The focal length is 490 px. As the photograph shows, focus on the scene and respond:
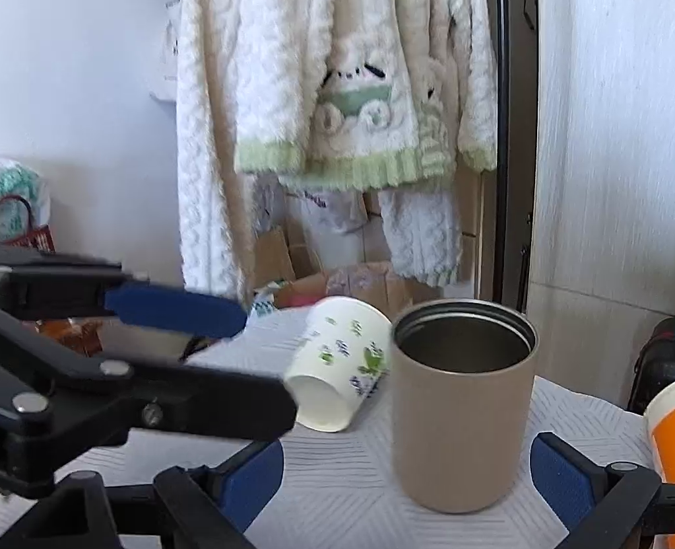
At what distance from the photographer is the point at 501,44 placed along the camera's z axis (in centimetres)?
62.9

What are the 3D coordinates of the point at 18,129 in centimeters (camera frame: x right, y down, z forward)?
(-84.3, -40.0, 105.1)

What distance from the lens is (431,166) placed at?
75.8cm

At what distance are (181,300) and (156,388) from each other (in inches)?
3.49

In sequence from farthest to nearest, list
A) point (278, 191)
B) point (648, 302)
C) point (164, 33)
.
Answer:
point (278, 191), point (164, 33), point (648, 302)

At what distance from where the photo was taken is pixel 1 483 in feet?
0.244

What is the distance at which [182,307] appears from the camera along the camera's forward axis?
0.192 m

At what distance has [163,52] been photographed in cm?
127.4

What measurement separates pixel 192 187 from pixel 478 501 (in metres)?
0.818

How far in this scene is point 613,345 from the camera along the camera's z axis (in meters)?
0.876

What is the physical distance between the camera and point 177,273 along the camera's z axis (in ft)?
4.998

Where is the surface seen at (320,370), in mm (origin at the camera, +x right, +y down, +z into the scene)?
(-11, 61, 311)

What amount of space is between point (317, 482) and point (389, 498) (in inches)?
1.88

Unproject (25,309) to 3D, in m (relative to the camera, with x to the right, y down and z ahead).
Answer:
(-0.120, 0.009, 0.160)

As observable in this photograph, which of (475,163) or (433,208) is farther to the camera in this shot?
(433,208)

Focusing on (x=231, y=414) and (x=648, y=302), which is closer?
(x=231, y=414)

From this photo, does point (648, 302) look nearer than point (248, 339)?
No

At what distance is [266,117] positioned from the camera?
656mm

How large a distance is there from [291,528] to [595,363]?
0.872 m

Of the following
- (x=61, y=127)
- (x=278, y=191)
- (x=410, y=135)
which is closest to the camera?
(x=410, y=135)

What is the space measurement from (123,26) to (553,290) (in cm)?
132.6

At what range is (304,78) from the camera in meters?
0.655

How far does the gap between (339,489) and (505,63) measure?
625 mm
